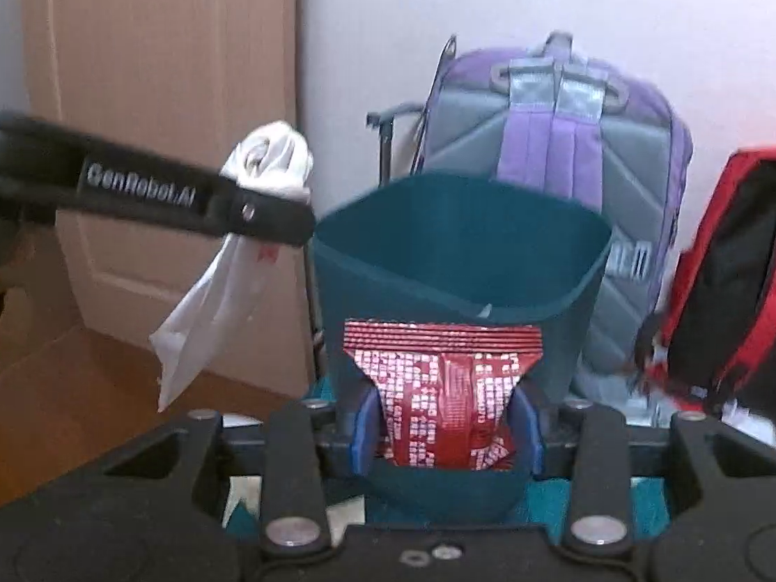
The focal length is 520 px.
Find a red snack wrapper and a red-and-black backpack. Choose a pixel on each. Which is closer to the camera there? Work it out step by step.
Red snack wrapper: at (445, 382), depth ~ 12.3 cm
Red-and-black backpack: at (774, 287), depth ~ 55.4 cm
Compare the depths: 12.3 < 55.4
Closer to the camera: red snack wrapper
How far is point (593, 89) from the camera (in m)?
0.510
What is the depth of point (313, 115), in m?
0.913
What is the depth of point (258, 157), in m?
0.198
